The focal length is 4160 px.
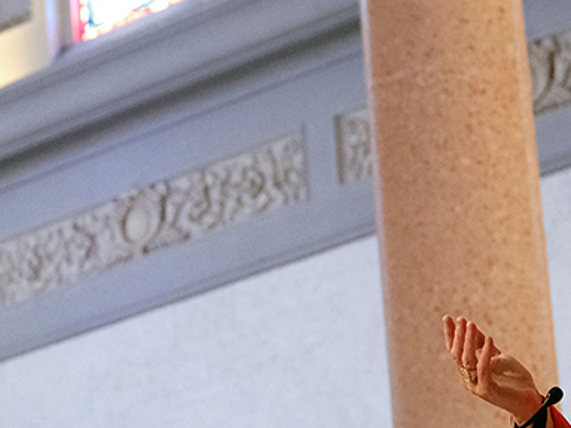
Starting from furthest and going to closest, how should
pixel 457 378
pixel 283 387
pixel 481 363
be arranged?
pixel 283 387, pixel 457 378, pixel 481 363

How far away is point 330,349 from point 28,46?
3.72 meters

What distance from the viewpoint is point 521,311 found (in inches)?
403

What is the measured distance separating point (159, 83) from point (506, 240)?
337 inches

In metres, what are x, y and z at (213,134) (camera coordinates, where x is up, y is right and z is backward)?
(0.36, -0.32, -18.66)

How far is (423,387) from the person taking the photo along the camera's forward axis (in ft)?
33.1

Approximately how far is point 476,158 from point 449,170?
0.25 ft

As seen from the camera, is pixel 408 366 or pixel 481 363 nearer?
pixel 481 363

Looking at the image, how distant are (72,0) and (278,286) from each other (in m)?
3.23

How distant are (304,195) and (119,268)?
1453 millimetres

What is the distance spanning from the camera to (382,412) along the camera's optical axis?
654 inches

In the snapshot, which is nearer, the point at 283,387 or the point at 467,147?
the point at 467,147

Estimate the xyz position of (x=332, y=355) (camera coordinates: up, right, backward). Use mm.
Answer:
(-582, 192, -17056)

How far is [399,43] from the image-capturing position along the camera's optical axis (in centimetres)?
1071

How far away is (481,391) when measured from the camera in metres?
6.47

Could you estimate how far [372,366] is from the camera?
1674 cm

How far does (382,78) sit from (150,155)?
8376 mm

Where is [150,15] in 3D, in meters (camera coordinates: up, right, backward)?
(0.94, -0.64, -19.73)

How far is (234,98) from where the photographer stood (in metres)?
18.6

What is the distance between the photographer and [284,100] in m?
18.2

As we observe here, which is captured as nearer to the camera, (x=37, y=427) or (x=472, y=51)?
(x=472, y=51)

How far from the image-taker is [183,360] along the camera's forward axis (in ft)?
59.5

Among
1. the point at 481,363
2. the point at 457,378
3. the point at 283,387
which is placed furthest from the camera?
the point at 283,387
